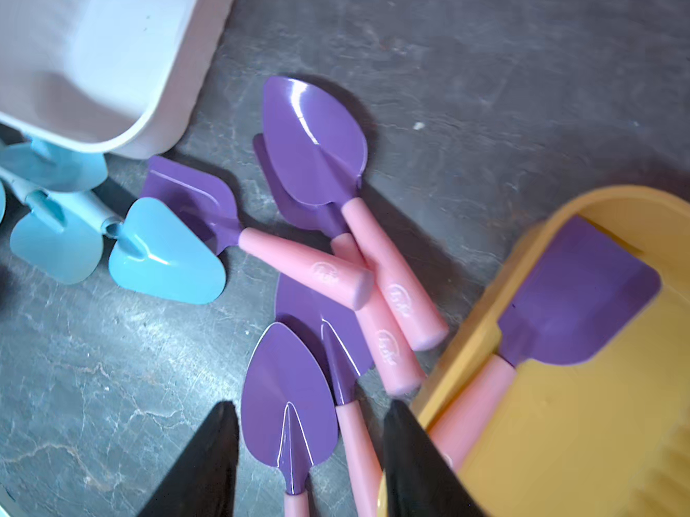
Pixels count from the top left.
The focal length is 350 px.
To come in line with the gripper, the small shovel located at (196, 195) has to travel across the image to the right.
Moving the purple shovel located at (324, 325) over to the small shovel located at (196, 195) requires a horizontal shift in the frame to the left.
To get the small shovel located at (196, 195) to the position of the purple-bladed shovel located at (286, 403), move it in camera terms 7.6 centimeters to the right, 15.0 centimeters down and 2.3 centimeters back.
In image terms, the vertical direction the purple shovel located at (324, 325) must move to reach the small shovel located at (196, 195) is up.
